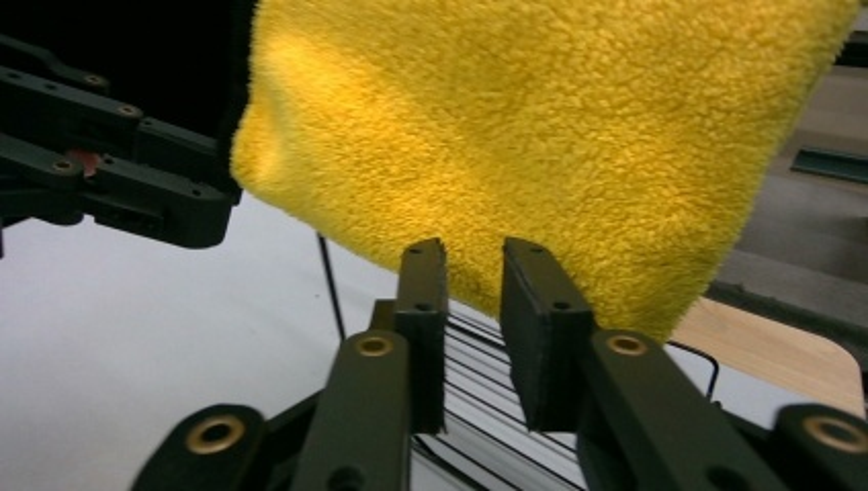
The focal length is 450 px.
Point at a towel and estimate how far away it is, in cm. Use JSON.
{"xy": [570, 125], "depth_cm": 11.3}
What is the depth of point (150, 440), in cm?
29.7
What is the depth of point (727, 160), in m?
0.102
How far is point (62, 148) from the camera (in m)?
0.156
